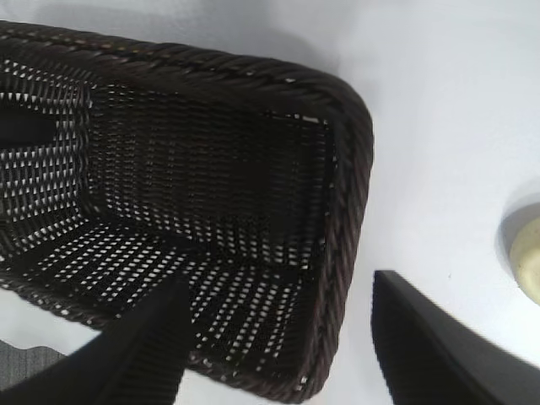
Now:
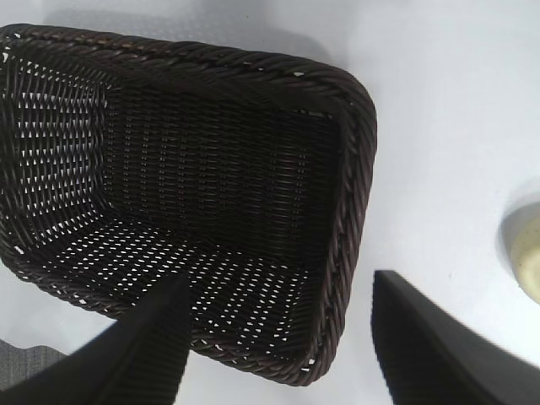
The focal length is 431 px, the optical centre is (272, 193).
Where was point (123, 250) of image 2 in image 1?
[108, 257]
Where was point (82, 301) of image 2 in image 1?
[64, 312]
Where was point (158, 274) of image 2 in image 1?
[144, 284]
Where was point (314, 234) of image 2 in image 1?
[307, 243]
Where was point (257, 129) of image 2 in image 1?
[249, 133]
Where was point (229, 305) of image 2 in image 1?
[218, 317]
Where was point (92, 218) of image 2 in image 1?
[76, 223]
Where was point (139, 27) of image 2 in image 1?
[125, 24]
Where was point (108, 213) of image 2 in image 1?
[93, 218]
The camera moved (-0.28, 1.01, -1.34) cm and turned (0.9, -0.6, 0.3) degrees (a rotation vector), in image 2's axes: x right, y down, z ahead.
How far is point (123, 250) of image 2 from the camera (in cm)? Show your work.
Match in image 1: (108, 257)
Lens distortion: small
With the camera's turn undone = (108, 257) rotated by (-0.9, 0.6, -0.3) degrees = (113, 265)
Disparity in y = 265 - 250 = 15 px
Pixels from centre = 265 - 193 = 72 px
Depth = (focal length × move down - pixels from centre × move ahead) / disparity = (431 × 1.01 - 72 × (-1.34)) / 15 = (435.31 - (-96.48)) / 15 = 531.79 / 15 = 35.5 cm
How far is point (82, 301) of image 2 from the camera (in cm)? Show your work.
Match in image 1: (64, 312)
Lens distortion: small
With the camera's turn undone = (64, 312) rotated by (-0.9, 0.6, -0.3) degrees = (69, 320)
Disparity in y = 320 - 301 = 19 px
Pixels from centre = 320 - 193 = 127 px
Depth = (focal length × move down - pixels from centre × move ahead) / disparity = (431 × 1.01 - 127 × (-1.34)) / 19 = (435.31 - (-170.18)) / 19 = 605.49 / 19 = 31.9 cm
